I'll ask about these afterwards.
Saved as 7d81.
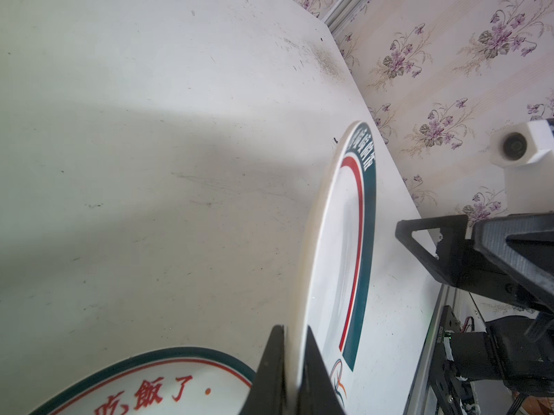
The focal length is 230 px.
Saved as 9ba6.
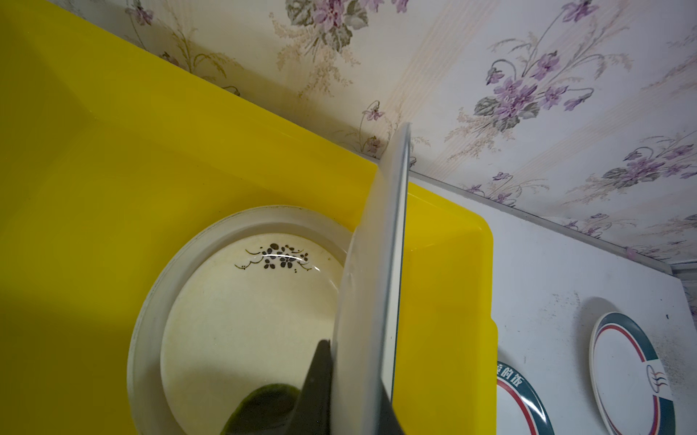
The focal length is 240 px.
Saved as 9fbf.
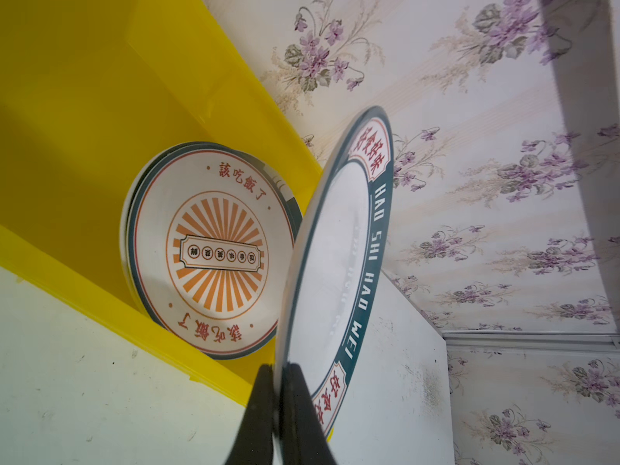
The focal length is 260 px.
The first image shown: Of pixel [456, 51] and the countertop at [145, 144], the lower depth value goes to the countertop at [145, 144].
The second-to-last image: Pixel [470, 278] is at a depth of 8.0 in.
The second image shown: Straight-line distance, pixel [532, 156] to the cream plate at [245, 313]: 15.1 in.
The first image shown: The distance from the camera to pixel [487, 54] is 19.8 in.
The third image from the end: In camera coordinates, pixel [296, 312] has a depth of 2.6 in.
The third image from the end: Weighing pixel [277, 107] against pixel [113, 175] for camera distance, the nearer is pixel [113, 175].
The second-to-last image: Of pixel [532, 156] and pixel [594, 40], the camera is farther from pixel [532, 156].
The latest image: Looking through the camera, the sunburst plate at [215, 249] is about 9.0 in away.
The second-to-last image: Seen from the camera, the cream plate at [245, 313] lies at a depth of 8.0 in.
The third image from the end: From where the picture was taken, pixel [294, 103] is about 14.4 in away.
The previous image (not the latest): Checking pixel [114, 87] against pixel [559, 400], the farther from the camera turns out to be pixel [559, 400].
